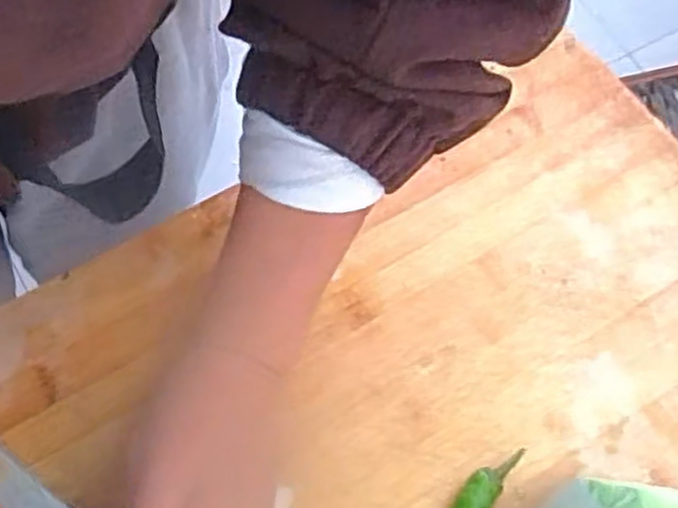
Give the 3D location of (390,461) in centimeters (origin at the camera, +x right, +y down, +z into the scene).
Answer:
(2.4, 10.3, 36.5)

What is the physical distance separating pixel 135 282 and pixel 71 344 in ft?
0.157

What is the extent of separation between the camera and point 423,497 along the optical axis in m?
0.358

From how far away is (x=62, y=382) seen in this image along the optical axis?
35.2 centimetres

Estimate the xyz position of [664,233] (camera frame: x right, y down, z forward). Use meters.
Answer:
(0.172, -0.009, 0.436)

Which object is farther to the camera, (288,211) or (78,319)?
(78,319)

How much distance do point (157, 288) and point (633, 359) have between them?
0.822ft

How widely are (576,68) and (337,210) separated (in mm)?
231

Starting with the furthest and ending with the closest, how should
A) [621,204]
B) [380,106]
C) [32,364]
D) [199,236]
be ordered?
[621,204] > [199,236] > [32,364] > [380,106]

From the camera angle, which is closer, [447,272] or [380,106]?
[380,106]

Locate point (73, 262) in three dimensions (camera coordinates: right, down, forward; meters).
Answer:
(-0.192, 0.006, 0.515)

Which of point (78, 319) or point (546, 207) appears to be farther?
point (546, 207)

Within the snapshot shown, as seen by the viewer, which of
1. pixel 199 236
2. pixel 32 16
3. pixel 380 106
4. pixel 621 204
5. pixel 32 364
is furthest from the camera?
pixel 621 204

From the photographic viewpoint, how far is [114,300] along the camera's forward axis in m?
0.379

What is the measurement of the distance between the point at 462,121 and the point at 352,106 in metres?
0.043

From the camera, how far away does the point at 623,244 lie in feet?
1.420

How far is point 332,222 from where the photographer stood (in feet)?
1.057

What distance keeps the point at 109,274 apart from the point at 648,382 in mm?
285

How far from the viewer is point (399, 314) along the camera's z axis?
400 millimetres

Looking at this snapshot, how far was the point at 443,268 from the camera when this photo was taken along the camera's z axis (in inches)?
16.33

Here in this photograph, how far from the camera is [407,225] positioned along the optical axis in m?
0.420

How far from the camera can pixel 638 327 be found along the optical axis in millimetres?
414

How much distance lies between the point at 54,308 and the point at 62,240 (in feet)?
0.400
